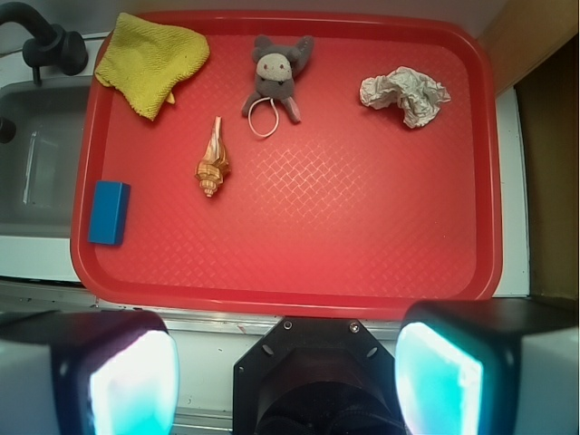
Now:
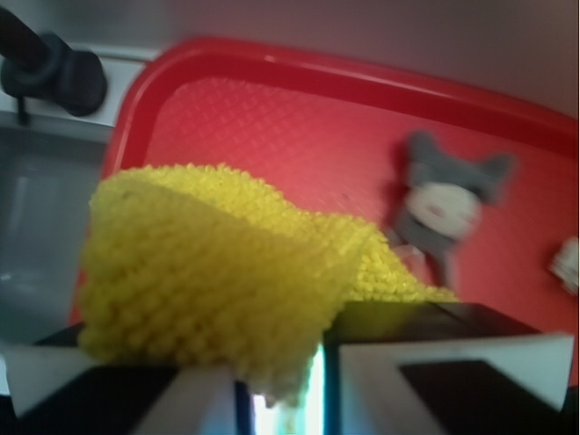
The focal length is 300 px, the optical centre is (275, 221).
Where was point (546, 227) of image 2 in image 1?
[350, 74]
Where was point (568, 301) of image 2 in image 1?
[377, 114]
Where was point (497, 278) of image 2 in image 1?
[323, 108]
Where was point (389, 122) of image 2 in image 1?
[245, 39]
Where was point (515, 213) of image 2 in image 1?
[327, 71]
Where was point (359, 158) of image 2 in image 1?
[232, 60]
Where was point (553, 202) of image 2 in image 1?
[351, 60]
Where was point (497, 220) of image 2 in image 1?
[317, 77]
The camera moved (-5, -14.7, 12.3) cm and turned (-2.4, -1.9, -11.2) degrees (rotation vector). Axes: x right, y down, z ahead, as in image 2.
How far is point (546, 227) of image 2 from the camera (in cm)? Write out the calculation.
Match in image 1: (350, 74)
Lens distortion: too large to triangulate
Estimated depth ≈ 16.7 cm
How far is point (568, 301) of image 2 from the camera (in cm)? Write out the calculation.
Match in image 1: (377, 114)
Lens distortion: too large to triangulate
Estimated depth ≈ 16.5 cm
